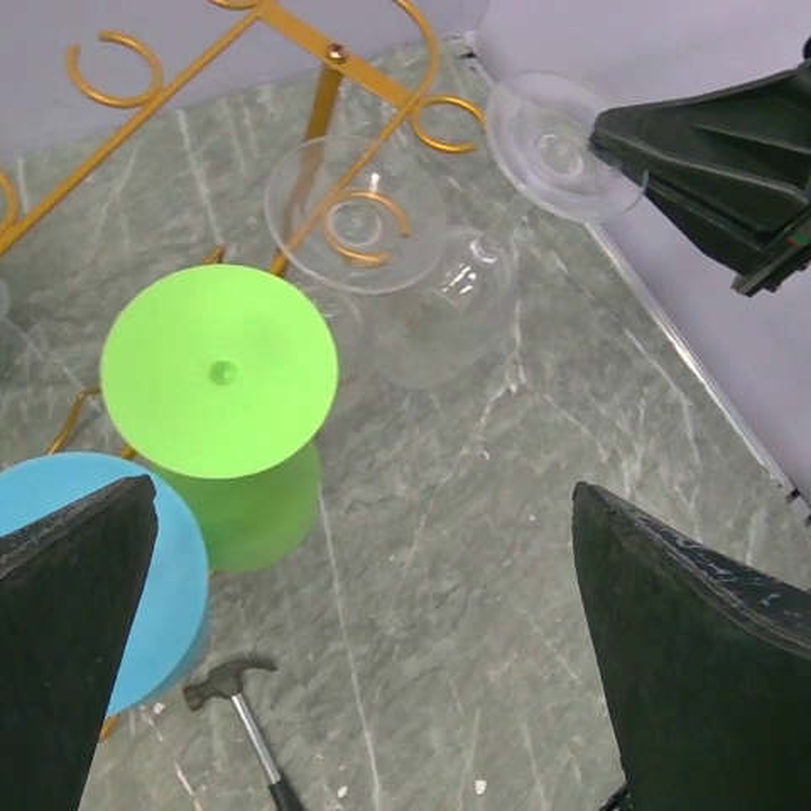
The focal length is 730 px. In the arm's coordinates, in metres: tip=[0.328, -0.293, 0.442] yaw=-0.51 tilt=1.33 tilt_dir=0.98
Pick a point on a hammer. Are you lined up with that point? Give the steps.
Hammer: pixel (220, 685)
Going straight down, the gripper lands at: (196, 671)
Gap right in the image ≈ 0.017 m
Gap up in the image ≈ -0.009 m
Image right, in the arm's axes = (cos(yaw), sin(yaw)) = (cos(-0.51), sin(-0.51)) = (0.873, -0.488)
Image up, in the arm's axes = (-sin(yaw), cos(yaw)) = (0.488, 0.873)
Move = gap right × image right + gap up × image up = 0.017 × (0.873, -0.488) + (-0.009) × (0.488, 0.873) = (0.010, -0.016) m
New position = tip + move = (0.328, -0.293) + (0.010, -0.016) = (0.338, -0.309) m
Length of the move = √(0.010² + (-0.016)²) = 0.019 m
Lined up (within 0.02 m)? 0.019 < 0.02, so yes
